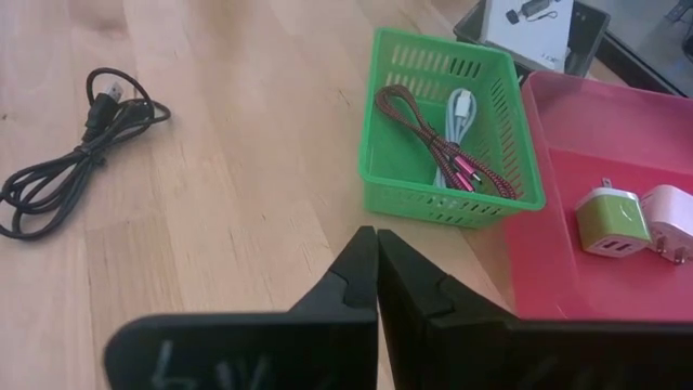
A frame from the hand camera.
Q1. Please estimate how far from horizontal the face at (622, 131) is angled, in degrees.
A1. 83

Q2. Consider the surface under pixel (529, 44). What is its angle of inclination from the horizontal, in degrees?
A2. 13

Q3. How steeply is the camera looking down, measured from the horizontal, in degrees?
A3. 56

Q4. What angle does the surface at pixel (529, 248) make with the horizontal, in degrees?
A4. 88

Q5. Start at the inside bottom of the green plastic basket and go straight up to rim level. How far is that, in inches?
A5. 2

